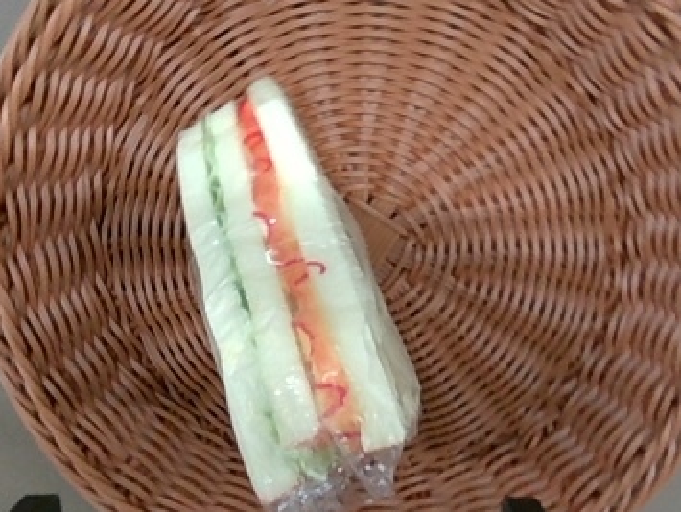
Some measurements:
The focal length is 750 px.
Q1. is the basket seen at (587, 185) closer than 20 cm to the camera
A1. no

Q2. 55 cm — is the sandwich seen at (290, 319) closer than that to the camera?
A2. yes

Q3. Tell me the distance from the viewpoint to pixel (146, 185). Reply in plain English.
A3. Around 31.0 cm.

Q4. Tell me the distance from the camera to pixel (576, 133). Reply in plain English.
A4. Somewhere near 29.7 cm.

Q5. What's the distance from my viewpoint to pixel (290, 263)? Reply in plain English.
A5. About 23.8 cm.

